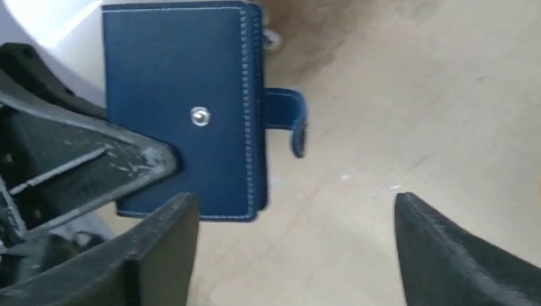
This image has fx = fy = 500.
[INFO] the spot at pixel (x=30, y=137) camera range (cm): 25
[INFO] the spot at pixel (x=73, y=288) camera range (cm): 8
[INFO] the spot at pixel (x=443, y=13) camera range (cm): 50
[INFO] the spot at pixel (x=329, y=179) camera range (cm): 50
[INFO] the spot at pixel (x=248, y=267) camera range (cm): 52
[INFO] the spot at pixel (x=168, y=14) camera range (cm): 23
